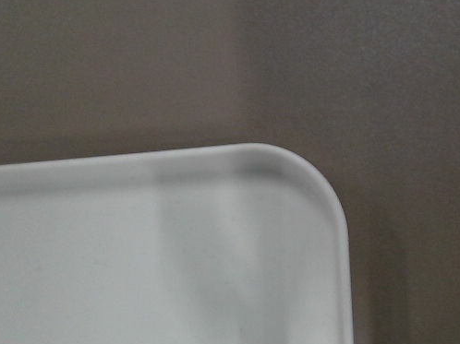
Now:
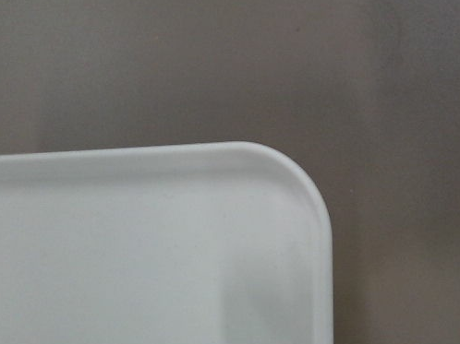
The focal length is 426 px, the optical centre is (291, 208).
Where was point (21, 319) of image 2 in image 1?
out of view
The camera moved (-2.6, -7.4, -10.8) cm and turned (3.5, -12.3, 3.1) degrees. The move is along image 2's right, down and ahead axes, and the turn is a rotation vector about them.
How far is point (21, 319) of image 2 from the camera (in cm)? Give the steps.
Match in image 1: out of view, so can't triangulate
Estimated depth ≈ 21.2 cm
